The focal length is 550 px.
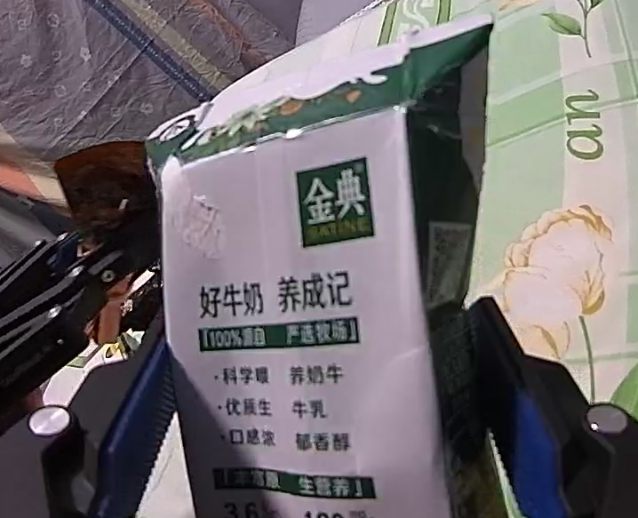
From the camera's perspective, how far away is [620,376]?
21.6cm

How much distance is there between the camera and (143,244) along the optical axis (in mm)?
235

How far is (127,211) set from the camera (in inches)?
9.00

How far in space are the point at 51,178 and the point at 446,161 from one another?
2.10 meters

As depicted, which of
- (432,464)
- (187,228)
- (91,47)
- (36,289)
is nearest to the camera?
(432,464)

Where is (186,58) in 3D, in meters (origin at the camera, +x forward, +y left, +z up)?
(1.568, 0.415, 0.610)

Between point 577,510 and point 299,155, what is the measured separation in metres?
0.07

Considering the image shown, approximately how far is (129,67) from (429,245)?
5.686 ft

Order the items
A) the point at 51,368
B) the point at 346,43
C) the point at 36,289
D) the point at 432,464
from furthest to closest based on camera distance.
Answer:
the point at 346,43
the point at 36,289
the point at 51,368
the point at 432,464

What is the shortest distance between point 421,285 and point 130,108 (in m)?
1.80

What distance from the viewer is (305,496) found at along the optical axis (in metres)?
0.09

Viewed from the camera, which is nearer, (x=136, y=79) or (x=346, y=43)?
(x=346, y=43)

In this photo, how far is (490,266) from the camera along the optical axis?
31.0 cm

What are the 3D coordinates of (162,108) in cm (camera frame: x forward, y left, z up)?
(168.9, 51.8, 48.1)

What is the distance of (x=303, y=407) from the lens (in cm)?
8.7

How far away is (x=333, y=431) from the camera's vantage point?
8.4 centimetres

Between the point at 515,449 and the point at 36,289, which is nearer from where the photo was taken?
the point at 515,449

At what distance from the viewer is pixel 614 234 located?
0.26 metres

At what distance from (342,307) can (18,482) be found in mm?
55

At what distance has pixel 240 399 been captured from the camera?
92 mm

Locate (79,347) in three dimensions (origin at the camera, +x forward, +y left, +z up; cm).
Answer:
(19.6, 9.2, -3.7)

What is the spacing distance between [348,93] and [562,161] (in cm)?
27.1

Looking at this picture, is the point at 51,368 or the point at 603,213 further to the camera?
the point at 603,213
